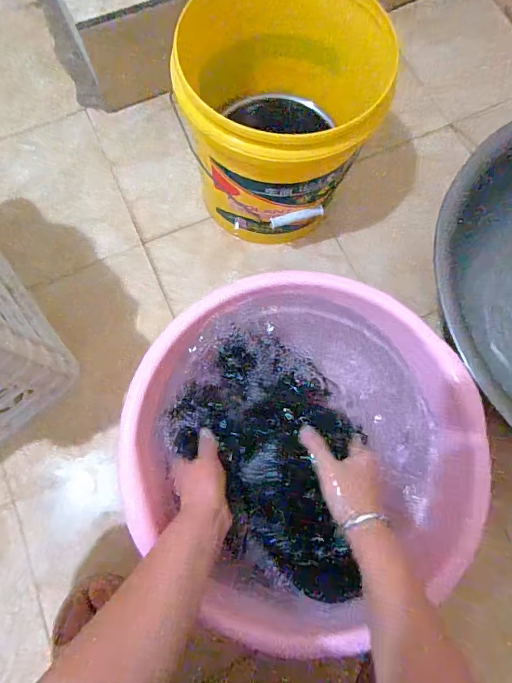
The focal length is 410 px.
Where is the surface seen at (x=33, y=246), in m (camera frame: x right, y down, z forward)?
(-0.398, -0.170, 0.721)

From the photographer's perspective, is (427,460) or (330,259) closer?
(427,460)

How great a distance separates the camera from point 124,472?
0.444 metres

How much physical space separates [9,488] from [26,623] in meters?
0.175

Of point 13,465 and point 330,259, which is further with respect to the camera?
point 330,259

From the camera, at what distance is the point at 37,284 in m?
0.746

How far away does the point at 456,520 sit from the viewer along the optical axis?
0.464 m

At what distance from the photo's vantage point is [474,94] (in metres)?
0.889

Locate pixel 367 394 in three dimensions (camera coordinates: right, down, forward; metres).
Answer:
(0.146, 0.069, 0.548)

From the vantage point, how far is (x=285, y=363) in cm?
51.3

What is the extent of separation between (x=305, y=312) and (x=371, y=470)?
220 mm

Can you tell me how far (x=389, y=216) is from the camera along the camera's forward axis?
0.793 m

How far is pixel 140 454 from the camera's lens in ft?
1.471

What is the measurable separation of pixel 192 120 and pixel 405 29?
67.8 centimetres

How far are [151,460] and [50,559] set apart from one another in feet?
0.926

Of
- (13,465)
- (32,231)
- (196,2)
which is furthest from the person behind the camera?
(32,231)

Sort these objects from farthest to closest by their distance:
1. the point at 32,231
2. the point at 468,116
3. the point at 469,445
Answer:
the point at 468,116 → the point at 32,231 → the point at 469,445

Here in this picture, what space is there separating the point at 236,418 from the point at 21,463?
14.09 inches

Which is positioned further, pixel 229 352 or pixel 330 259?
pixel 330 259

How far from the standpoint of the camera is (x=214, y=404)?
1.623 feet

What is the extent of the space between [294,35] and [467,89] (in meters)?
0.525

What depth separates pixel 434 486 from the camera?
493 mm

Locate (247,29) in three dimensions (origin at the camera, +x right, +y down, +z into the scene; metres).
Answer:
(-0.011, -0.436, 0.564)
